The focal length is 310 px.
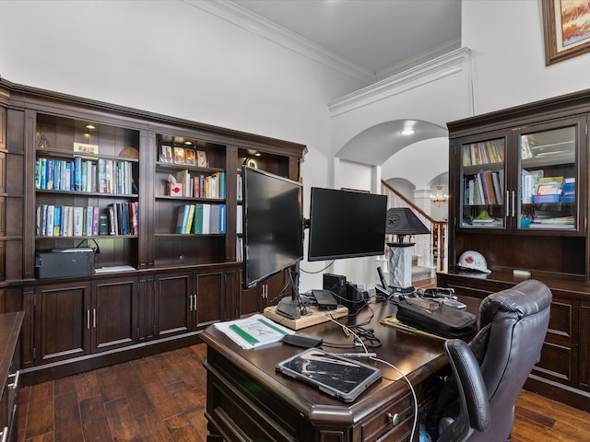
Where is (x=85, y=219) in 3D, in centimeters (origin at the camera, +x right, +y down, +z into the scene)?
(-173, -1, 256)

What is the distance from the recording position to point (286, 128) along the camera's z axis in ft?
13.3

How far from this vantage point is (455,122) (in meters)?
2.81

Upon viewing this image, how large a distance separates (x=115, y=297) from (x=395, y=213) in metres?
2.38

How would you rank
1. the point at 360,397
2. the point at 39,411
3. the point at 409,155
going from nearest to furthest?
the point at 360,397 < the point at 39,411 < the point at 409,155

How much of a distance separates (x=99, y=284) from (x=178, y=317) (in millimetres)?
768

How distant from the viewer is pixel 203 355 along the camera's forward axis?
284 cm

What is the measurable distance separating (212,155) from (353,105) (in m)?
2.03

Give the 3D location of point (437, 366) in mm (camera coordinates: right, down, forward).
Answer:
(476, 488, 1034)

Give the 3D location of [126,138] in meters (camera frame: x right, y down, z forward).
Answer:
(-1.56, -0.77, 2.87)

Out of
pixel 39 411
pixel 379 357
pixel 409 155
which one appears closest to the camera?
pixel 379 357

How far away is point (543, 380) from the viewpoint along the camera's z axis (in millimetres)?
2186

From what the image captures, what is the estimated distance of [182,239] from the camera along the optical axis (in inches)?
127

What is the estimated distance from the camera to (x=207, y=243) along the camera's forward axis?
11.2ft

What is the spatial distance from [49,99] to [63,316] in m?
1.66

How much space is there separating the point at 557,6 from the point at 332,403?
11.0ft

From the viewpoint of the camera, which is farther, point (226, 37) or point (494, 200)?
point (226, 37)

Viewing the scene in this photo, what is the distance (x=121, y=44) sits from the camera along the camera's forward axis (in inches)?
111

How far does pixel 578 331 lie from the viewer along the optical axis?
6.67 ft

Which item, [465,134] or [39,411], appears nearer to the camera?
[39,411]

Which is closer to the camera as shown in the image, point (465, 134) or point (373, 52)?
point (465, 134)

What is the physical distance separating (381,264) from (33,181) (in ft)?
14.6

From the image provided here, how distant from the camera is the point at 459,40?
4023 millimetres
